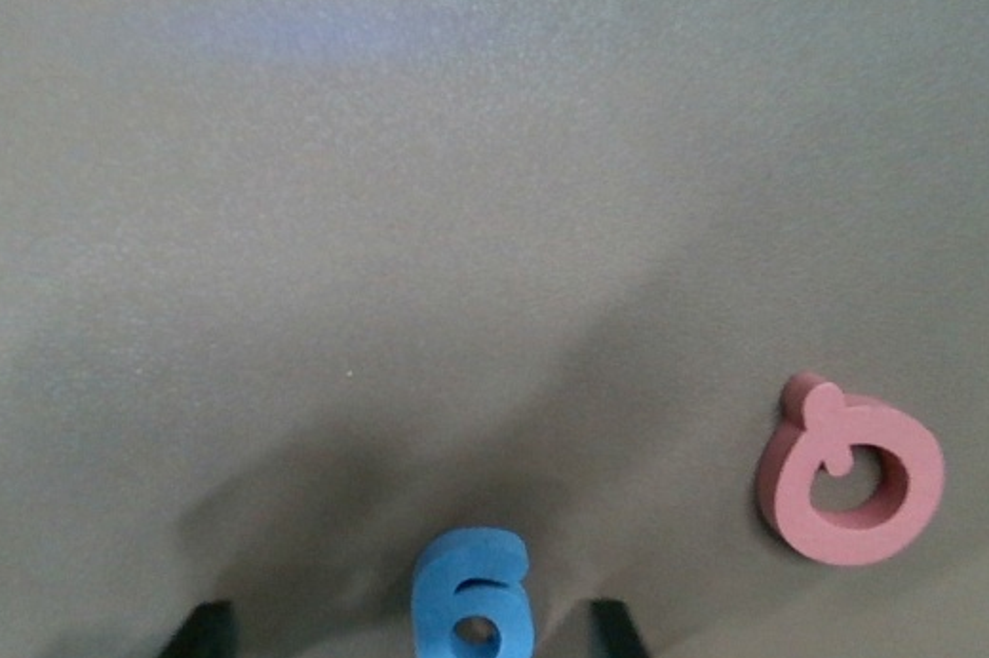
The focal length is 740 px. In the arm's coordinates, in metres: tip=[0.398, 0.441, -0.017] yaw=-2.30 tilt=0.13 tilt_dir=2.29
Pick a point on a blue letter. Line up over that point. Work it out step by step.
Blue letter: pixel (474, 609)
Where the gripper would land: (412, 622)
Error right in the image ~ 0.014 m
Error up in the image ~ 0.014 m
Image right, in the arm's axes = (cos(yaw), sin(yaw)) = (cos(-2.30), sin(-2.30)) = (-0.666, -0.746)
Image up, in the arm's axes = (-sin(yaw), cos(yaw)) = (0.746, -0.666)
Move = error right * image right + error up * image up = 0.014 * (-0.666, -0.746) + 0.014 * (0.746, -0.666) = (0.001, -0.020) m
Target = tip + move = (0.398, 0.441) + (0.001, -0.020) = (0.399, 0.421) m
Length of the move = sqrt(0.001**2 + (-0.020)**2) = 0.02002 m
Already lined up (within 0.02 m)? 0.02002 >= 0.02, so no
